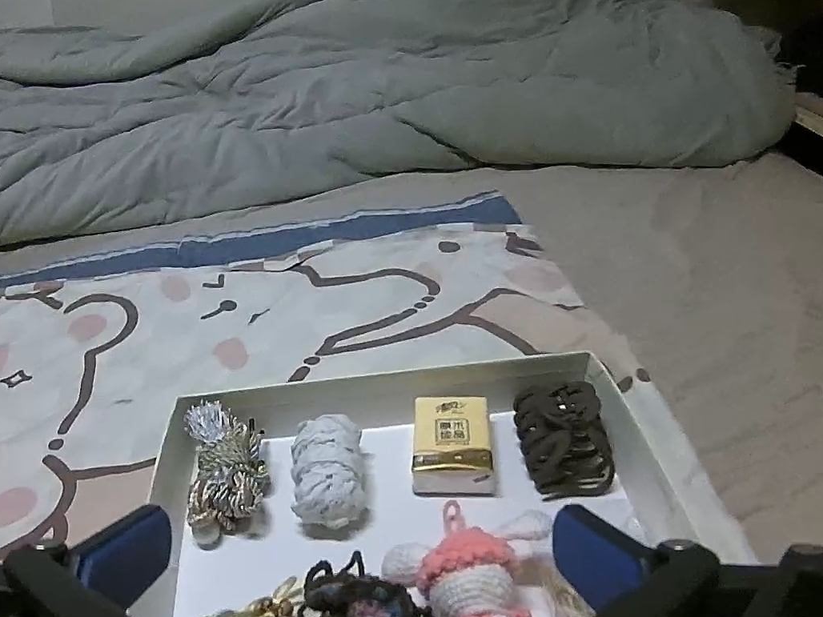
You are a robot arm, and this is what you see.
1. Is the grey knit roll at [331, 476] more than 3.1 cm wide, edge to edge?
A. No
B. Yes
B. Yes
2. hey which is further back, the pink crochet doll at [475, 588] or the grey knit roll at [331, 476]
A. the pink crochet doll
B. the grey knit roll
B. the grey knit roll
3. Which lies at the greater depth: the crumpled grey duvet at [275, 112] or the yellow tissue pack at [452, 446]?
A. the yellow tissue pack
B. the crumpled grey duvet
B. the crumpled grey duvet
